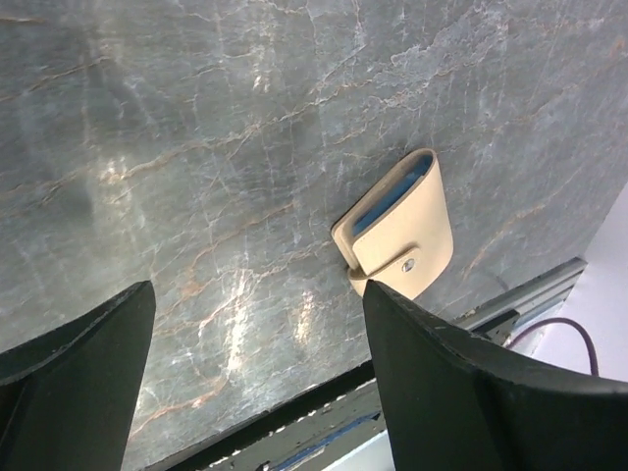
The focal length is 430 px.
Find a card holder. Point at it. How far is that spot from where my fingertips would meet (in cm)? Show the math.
Where the fingertips would meet: at (258, 290), depth ≈ 14.9 cm
Card holder: at (396, 249), depth ≈ 26.2 cm
Forward = object depth - fingertip depth = 26.2 - 14.9 = 11.3 cm
Right of the fingertips ≈ 8.4 cm
Down from the fingertips ≈ -1.1 cm
Total distance = √(forward² + right² + down²) = √(11.3² + 8.4² + (-1.1)²) = 14.1 cm
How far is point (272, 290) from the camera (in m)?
0.248
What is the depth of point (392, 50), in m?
0.207
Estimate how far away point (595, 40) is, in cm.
31.4
